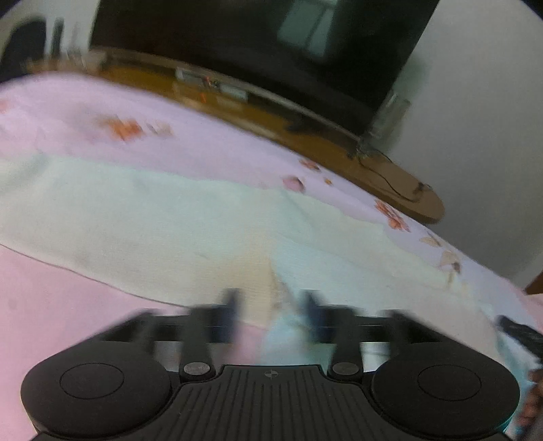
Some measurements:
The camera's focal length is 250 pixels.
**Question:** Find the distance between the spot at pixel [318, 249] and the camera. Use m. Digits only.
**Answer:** 0.207

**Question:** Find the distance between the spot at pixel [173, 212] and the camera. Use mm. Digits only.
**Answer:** 175

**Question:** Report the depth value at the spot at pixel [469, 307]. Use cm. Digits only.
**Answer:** 24.9

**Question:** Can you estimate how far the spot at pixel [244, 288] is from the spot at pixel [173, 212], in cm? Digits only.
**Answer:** 7.6

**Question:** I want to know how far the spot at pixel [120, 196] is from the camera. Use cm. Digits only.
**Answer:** 16.2

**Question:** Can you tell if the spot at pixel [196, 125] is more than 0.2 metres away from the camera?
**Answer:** yes

